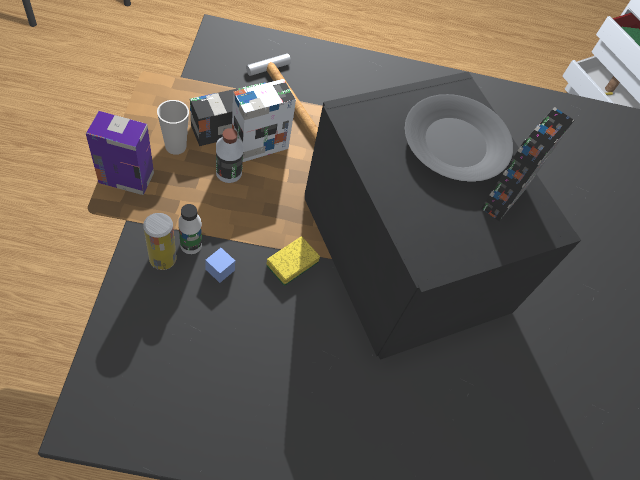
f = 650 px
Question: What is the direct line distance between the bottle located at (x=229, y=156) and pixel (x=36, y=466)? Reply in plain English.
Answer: Close to 1.05 m.

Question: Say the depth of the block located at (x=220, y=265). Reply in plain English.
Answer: It's roughly 1.26 m from the lens.

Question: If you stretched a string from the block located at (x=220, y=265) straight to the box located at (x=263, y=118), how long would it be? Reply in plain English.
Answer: Somewhere around 0.32 m.

